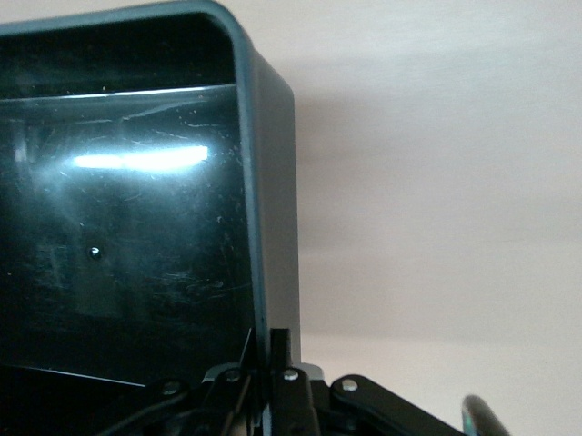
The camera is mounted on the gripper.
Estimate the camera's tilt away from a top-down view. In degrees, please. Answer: 22
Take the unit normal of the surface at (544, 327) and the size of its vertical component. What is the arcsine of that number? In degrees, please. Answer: 90
